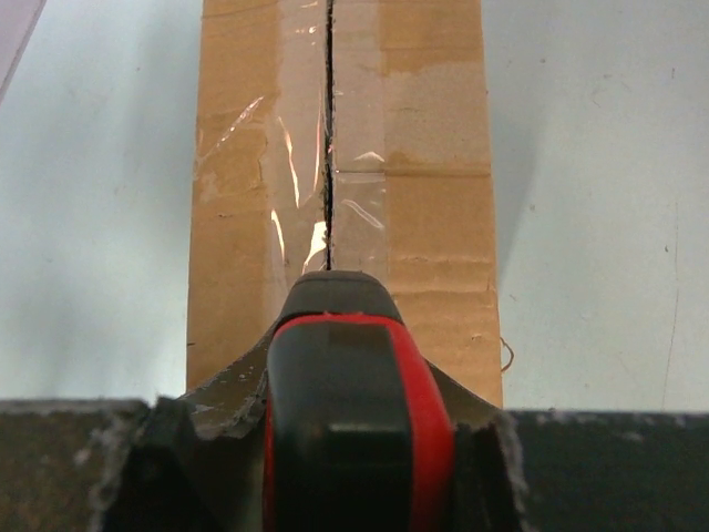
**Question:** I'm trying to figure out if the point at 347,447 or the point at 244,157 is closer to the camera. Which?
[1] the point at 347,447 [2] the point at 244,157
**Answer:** 1

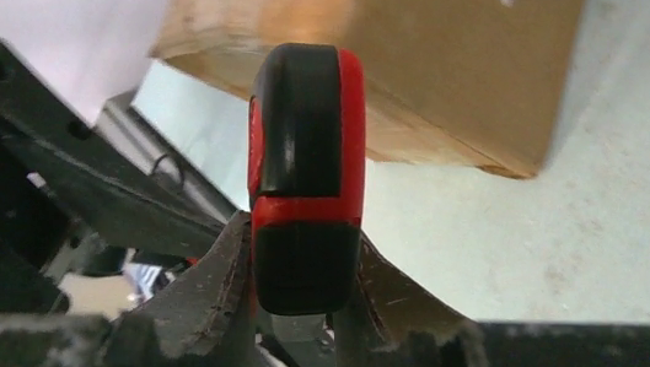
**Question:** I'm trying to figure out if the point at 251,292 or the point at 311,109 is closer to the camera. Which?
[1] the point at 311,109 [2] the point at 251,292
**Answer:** 1

